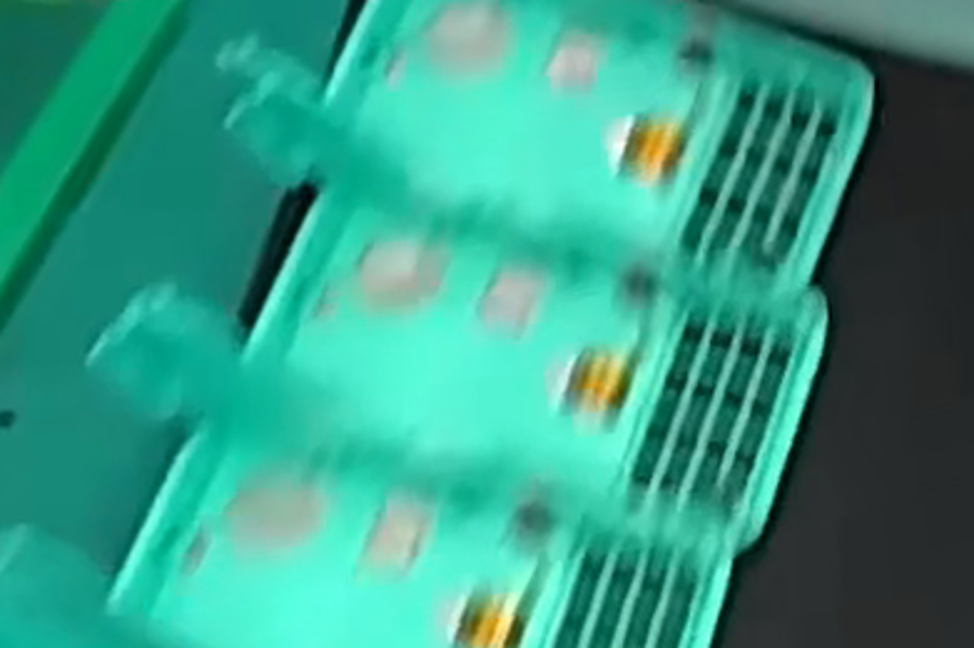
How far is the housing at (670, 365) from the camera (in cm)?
50.3
